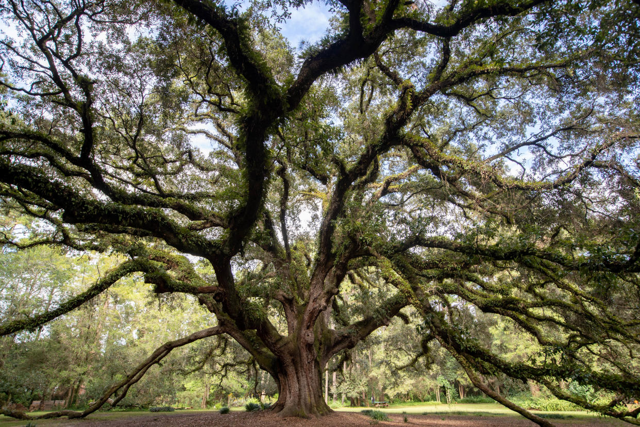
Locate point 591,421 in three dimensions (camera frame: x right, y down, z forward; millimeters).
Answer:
(10764, 8234, 11500)

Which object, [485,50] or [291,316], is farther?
[291,316]

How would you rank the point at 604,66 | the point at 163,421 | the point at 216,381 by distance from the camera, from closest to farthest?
the point at 604,66 → the point at 163,421 → the point at 216,381

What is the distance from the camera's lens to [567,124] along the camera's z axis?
7.42 metres

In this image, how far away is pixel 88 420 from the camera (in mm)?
10062

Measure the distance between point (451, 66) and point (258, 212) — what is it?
7.00 metres

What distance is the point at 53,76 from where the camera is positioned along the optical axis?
6344 mm

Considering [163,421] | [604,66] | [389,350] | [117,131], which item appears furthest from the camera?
[389,350]

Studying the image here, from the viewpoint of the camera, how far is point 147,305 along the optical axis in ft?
37.4

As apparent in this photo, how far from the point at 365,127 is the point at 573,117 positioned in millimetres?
5325

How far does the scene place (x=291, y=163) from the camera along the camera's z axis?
338 inches

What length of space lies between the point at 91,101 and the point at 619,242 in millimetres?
10373

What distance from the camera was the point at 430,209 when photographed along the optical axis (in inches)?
360

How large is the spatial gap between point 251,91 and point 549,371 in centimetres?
654

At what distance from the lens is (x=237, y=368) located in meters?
20.5

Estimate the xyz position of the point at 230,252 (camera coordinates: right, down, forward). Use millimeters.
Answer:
(-2112, 926, 6820)

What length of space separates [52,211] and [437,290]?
1002cm

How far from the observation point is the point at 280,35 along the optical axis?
9.39m

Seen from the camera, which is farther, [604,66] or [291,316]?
[291,316]

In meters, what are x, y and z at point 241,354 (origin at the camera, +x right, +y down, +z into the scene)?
(-4.21, 7.52, 15.55)

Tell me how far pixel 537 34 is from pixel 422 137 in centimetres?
382

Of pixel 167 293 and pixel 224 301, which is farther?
pixel 167 293

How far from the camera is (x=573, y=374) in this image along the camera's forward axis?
4.38m
